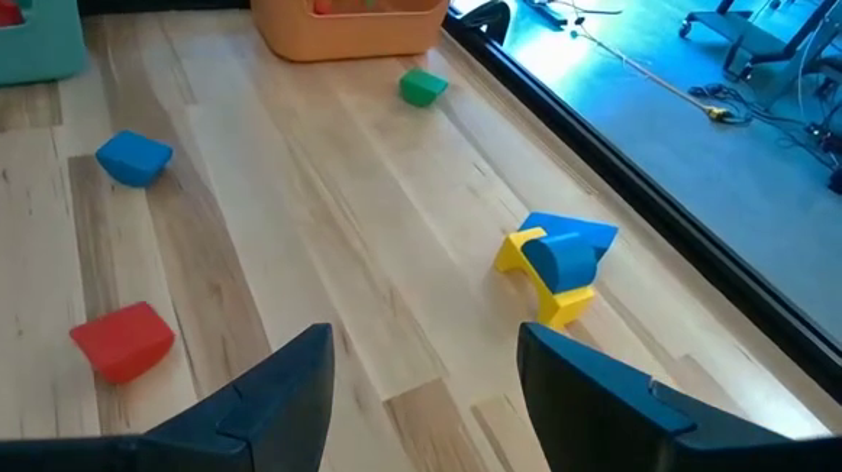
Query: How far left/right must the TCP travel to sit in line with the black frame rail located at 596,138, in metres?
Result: Right 0.178 m.
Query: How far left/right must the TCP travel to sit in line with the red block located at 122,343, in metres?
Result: Left 0.140 m.
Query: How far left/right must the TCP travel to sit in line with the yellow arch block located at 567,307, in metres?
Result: Right 0.097 m.
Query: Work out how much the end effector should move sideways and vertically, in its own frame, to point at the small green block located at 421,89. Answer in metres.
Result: Right 0.019 m, up 0.052 m.
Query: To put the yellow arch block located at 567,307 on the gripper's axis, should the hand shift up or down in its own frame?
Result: Down.
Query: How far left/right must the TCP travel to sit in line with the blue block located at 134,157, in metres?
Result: Left 0.180 m.
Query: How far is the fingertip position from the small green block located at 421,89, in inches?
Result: Approximately 14.4 in.
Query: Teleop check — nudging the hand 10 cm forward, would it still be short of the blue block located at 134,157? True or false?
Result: True.
